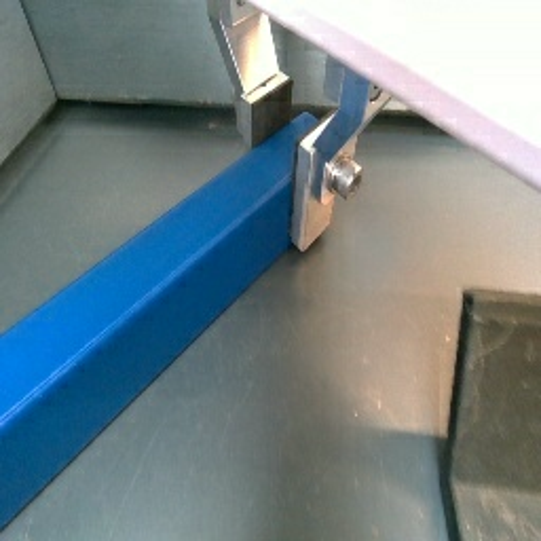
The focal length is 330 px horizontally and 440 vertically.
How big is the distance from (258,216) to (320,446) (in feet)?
0.22

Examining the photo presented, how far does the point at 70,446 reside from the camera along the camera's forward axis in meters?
0.10

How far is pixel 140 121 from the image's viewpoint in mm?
208

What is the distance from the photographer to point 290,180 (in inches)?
5.31

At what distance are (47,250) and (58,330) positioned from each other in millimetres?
64

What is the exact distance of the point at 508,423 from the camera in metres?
0.09

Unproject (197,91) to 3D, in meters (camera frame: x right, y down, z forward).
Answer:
(-0.040, -0.081, 0.198)

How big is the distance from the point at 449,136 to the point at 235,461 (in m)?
0.18

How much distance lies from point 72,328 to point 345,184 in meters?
0.10

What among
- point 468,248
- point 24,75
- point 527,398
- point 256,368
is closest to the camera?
point 527,398

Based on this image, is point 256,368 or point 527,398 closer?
point 527,398

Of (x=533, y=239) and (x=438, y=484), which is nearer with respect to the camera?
(x=438, y=484)

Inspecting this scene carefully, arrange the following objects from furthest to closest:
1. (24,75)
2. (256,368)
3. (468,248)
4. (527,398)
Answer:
(24,75) → (468,248) → (256,368) → (527,398)

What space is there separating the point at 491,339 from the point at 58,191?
0.20m

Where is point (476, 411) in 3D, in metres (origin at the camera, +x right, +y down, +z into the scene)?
(0.058, 0.028, 0.089)

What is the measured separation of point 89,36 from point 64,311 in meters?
0.16

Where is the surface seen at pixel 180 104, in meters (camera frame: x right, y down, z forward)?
(-0.051, -0.078, 0.203)

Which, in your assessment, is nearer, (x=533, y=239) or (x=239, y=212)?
(x=239, y=212)

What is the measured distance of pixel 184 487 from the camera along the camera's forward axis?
0.10m

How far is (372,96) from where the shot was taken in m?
0.11

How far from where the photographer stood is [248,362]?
4.75 inches

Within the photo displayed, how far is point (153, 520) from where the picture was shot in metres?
0.10

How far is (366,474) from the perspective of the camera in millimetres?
100
